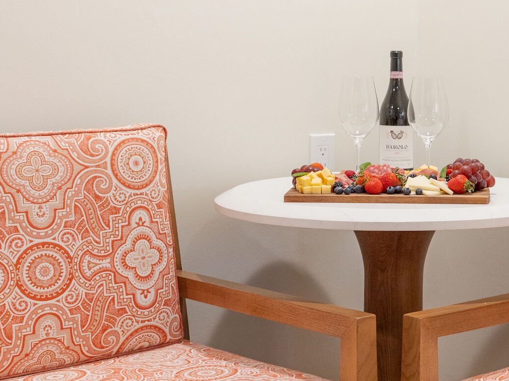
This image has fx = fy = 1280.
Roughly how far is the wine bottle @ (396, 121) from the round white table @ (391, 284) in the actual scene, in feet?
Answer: 1.6 ft
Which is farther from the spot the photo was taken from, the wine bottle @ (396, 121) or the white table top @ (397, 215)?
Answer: the wine bottle
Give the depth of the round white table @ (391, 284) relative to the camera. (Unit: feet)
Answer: 9.3 ft
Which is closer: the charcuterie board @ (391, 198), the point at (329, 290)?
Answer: the charcuterie board @ (391, 198)
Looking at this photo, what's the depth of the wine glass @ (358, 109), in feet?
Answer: 9.8 ft
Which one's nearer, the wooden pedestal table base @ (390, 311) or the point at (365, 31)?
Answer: the wooden pedestal table base @ (390, 311)
